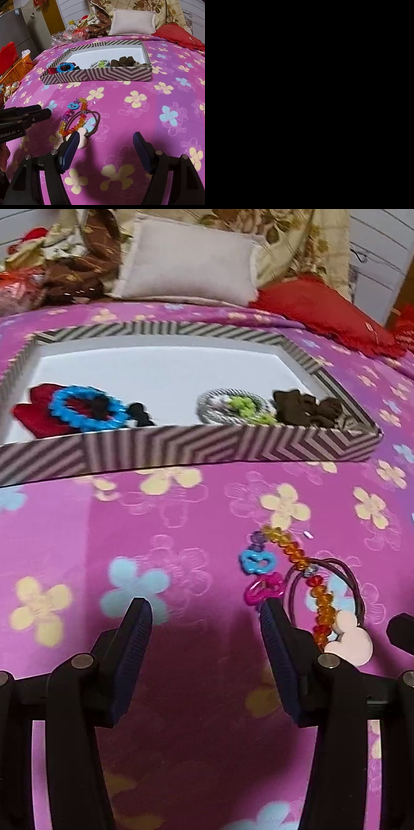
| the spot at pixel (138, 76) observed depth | 7.5 inches |
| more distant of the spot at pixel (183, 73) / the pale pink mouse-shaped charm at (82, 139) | the spot at pixel (183, 73) |
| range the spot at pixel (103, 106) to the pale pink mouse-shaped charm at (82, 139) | 2.8 inches |
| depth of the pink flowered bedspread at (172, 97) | 6.1 inches |
